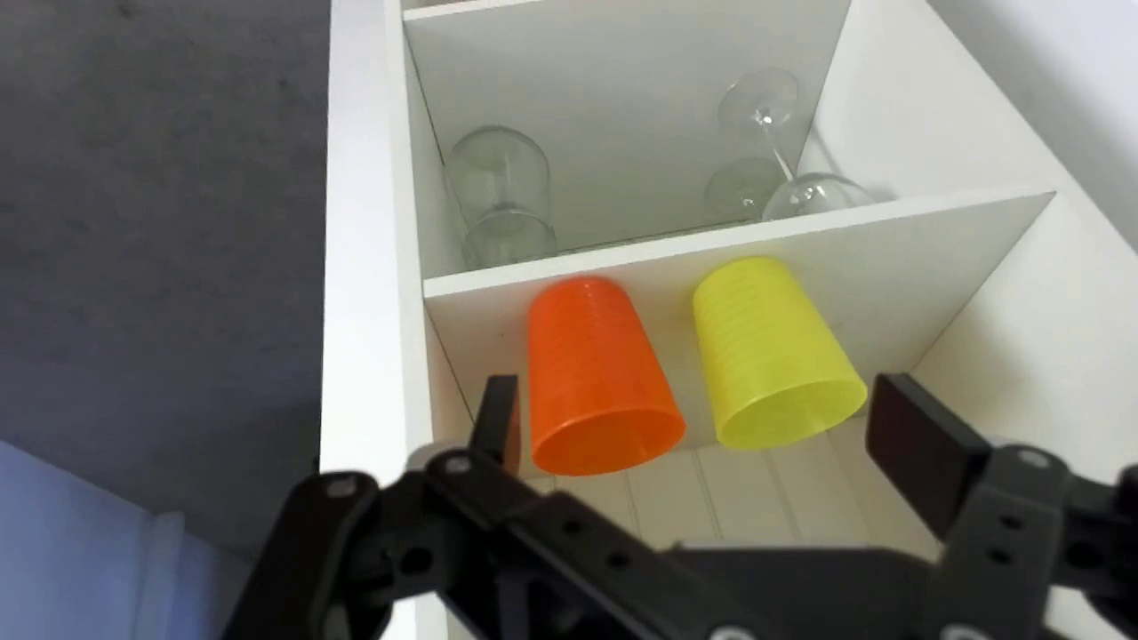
true width of the yellow cup near (773, 347) (millimeters) = 68
the yellow cup near (773, 347) maximum length (millimeters) = 103
the top shelf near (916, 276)/the orange cup near (591, 373) closer to camera = orange cup
